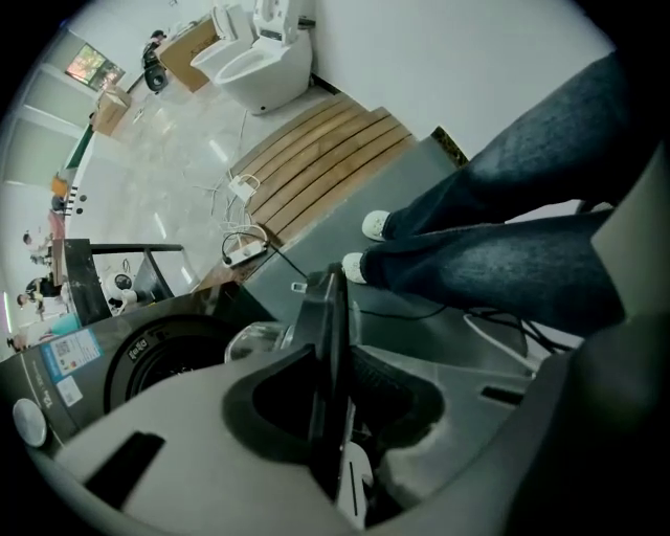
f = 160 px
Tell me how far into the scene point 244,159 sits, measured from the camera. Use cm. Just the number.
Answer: 80.1
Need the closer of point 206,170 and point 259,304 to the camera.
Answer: point 259,304
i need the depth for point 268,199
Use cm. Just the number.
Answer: 73.5
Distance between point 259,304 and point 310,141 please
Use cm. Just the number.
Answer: 93.7
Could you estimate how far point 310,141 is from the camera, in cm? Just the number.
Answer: 78.4
